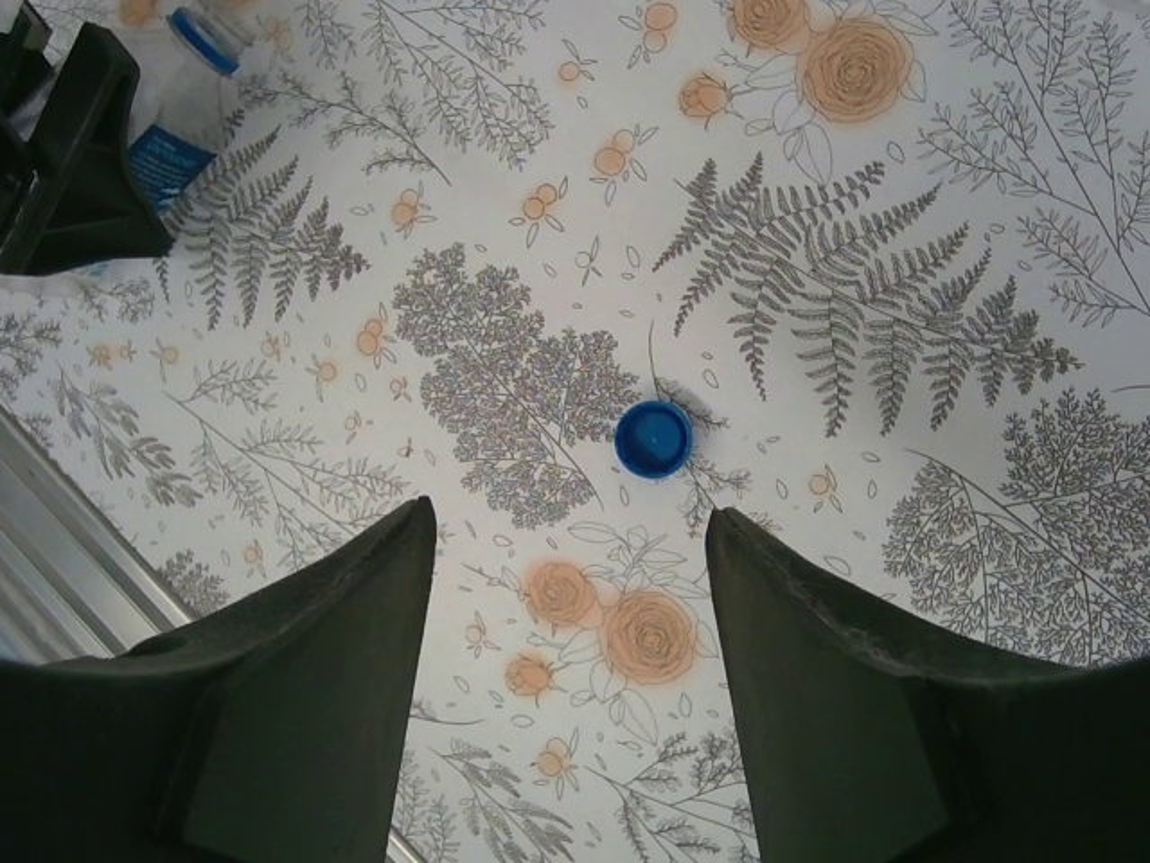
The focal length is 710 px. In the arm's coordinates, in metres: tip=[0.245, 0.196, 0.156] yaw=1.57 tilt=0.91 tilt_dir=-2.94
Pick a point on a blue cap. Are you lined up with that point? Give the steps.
Blue cap: pixel (653, 439)
Spot straight below the gripper: (662, 482)
Gap right in the image ≈ -0.003 m
Gap up in the image ≈ 0.018 m
Image right, in the arm's axes = (cos(yaw), sin(yaw)) = (cos(1.57), sin(1.57)) = (0.001, 1.000)
Image up, in the arm's axes = (-sin(yaw), cos(yaw)) = (-1.000, 0.001)
Move = gap right * image right + gap up * image up = -0.003 * (0.001, 1.000) + 0.018 * (-1.000, 0.001) = (-0.018, -0.003) m
New position = tip + move = (0.245, 0.196) + (-0.018, -0.003) = (0.227, 0.193) m
Distance to move = sqrt((-0.018)^2 + (-0.003)^2) = 0.018 m
Lined up (within 0.02 m)? 0.018 < 0.02, so yes
